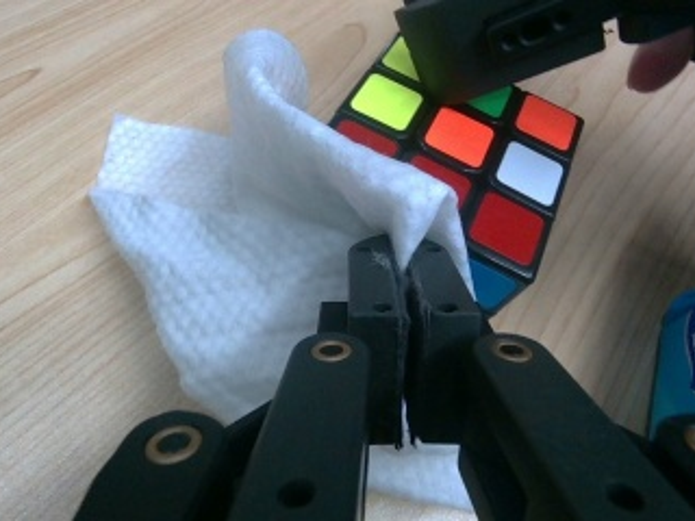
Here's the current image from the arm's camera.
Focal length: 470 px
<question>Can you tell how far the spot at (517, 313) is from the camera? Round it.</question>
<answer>0.16 meters</answer>
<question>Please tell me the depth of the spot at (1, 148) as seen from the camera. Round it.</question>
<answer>0.15 meters</answer>
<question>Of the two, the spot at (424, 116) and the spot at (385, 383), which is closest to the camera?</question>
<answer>The spot at (385, 383)</answer>
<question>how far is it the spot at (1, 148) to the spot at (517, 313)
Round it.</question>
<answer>0.18 meters</answer>
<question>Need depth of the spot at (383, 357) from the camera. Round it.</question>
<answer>0.07 meters</answer>
